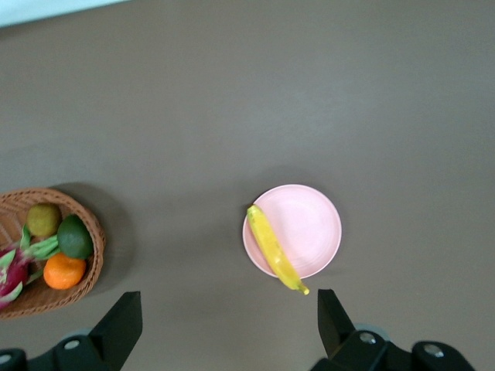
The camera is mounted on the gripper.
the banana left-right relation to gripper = Right.
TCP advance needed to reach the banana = 412 mm.
